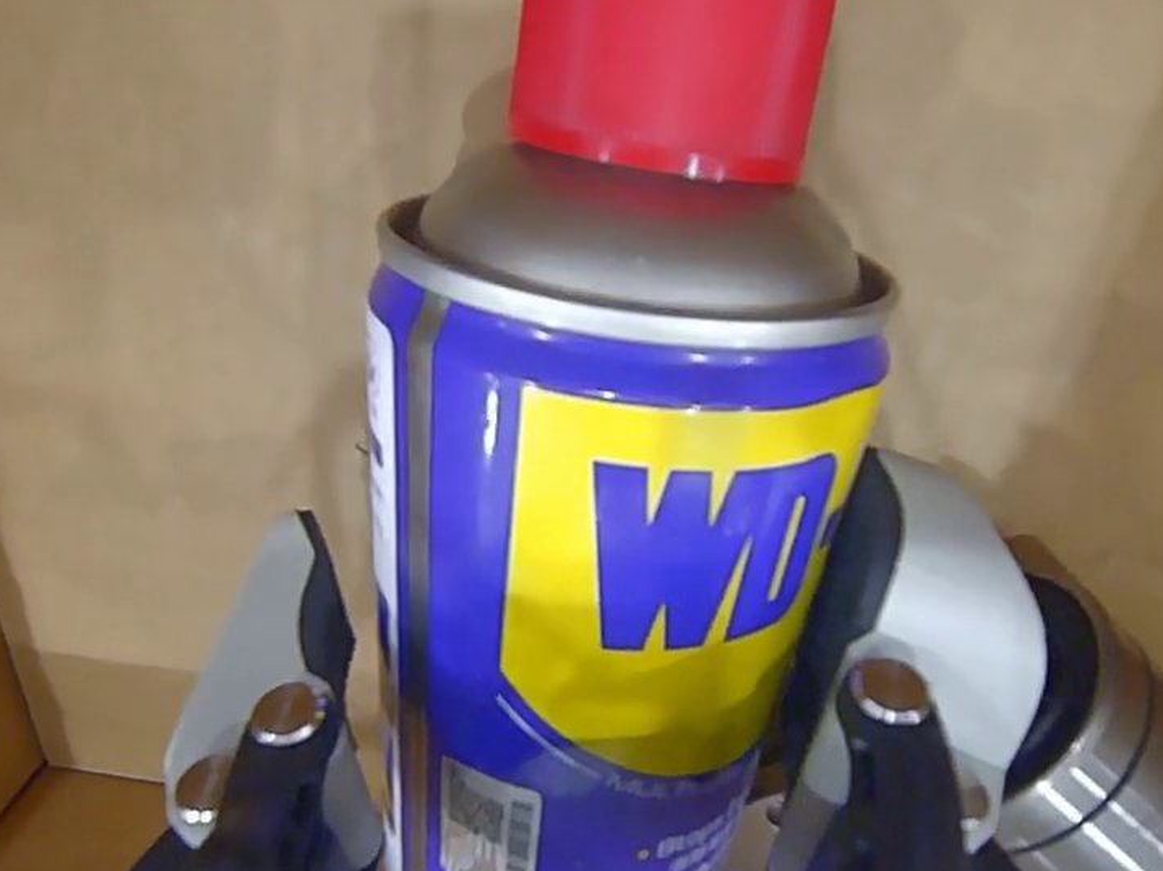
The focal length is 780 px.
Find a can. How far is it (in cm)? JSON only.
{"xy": [607, 502], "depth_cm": 7.8}
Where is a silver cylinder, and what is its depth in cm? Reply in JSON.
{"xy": [1155, 845], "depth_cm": 11.7}
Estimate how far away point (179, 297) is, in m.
0.136
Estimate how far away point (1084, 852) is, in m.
0.116
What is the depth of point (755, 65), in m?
0.074
